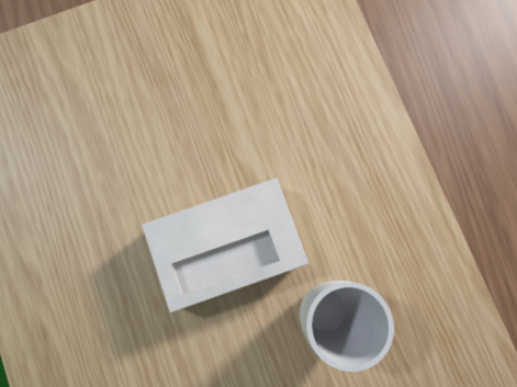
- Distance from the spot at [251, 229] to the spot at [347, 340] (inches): 4.8
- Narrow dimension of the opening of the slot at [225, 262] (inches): 1.1
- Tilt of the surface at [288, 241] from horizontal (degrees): 0
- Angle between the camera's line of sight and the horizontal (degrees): 81
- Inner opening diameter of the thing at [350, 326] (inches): 2.2
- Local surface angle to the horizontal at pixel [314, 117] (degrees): 0
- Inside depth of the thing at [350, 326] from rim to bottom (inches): 2.9
